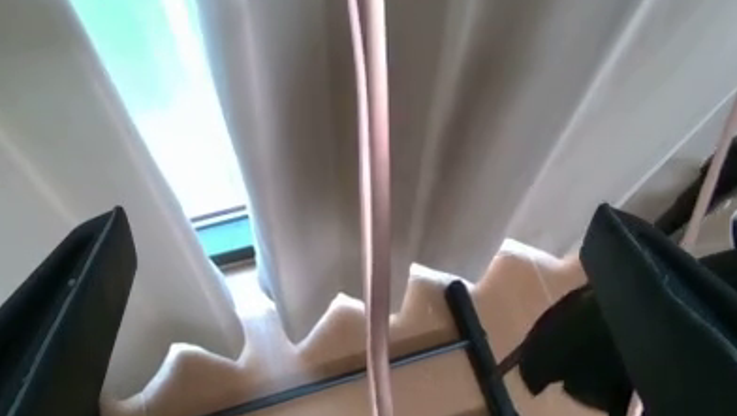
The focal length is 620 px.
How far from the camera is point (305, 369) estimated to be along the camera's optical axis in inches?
46.10

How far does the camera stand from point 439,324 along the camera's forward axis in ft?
4.042

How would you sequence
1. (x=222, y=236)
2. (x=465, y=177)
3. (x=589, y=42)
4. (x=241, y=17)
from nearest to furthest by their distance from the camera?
(x=241, y=17) → (x=589, y=42) → (x=465, y=177) → (x=222, y=236)

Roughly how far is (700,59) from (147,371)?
3.232ft

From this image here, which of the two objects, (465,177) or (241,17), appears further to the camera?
(465,177)

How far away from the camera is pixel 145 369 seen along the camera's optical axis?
109.4cm

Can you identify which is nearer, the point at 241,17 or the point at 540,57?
the point at 241,17

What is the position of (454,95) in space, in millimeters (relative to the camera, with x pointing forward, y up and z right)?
(663, 116, 87)

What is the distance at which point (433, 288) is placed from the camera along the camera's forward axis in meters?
1.270

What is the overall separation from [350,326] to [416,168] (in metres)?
0.511

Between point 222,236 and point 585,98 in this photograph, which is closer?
point 585,98

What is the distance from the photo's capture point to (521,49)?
0.599 meters

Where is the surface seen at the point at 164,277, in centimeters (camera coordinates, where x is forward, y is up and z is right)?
(82.5, -9.7, -28.4)

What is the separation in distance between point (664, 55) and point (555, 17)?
0.173 metres

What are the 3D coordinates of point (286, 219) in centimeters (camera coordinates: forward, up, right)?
(71.8, -1.4, -9.8)

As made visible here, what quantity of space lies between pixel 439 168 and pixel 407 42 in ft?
0.972

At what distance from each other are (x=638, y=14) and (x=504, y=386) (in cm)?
75.3

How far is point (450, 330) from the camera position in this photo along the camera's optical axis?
1.227 meters

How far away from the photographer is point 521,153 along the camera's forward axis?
31.11 inches

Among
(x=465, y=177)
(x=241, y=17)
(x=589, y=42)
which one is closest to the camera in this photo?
(x=241, y=17)

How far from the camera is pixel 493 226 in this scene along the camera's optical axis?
102.4 centimetres

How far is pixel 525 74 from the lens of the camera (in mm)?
635

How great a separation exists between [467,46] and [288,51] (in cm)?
17.2
